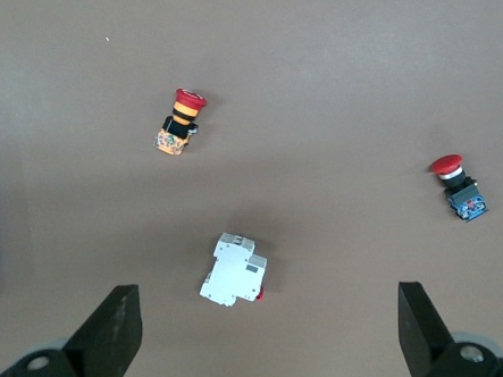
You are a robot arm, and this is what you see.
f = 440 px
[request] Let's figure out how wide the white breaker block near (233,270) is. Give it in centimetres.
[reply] ~6.4 centimetres
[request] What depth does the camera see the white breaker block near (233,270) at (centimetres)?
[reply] ~53.3 centimetres
